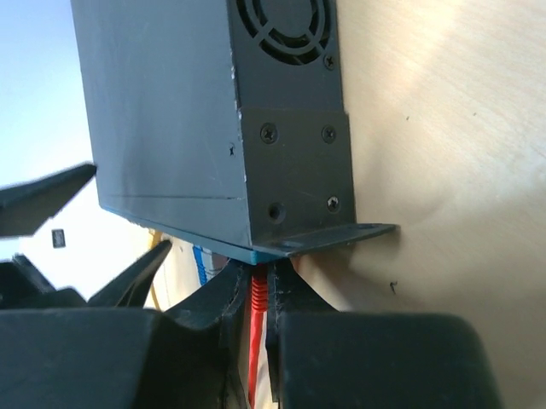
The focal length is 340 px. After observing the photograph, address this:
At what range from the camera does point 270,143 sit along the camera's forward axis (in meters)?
0.098

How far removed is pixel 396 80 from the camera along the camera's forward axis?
0.097 metres

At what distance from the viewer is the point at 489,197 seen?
8.0 centimetres

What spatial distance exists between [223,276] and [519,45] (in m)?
0.093

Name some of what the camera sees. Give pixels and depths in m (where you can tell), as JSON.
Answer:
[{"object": "switch", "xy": [171, 111], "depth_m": 0.139}, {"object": "red plug", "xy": [255, 300]}]

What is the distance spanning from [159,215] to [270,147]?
0.322 feet

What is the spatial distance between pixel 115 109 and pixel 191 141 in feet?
0.510

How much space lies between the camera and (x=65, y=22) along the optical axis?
455 millimetres

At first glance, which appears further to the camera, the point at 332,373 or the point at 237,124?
the point at 237,124

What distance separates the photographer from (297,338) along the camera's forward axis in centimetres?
3.2

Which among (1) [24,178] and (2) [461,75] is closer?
(2) [461,75]

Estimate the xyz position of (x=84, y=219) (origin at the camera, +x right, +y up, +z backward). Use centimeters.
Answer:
(-28.5, -1.9, -49.9)

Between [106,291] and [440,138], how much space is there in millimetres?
198

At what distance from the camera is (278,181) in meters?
0.100

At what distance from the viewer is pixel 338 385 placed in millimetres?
30

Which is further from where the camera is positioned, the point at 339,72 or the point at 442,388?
the point at 339,72

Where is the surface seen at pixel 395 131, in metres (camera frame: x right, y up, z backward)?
(0.036, 0.022, -0.100)

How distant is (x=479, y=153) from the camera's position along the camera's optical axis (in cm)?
8.1
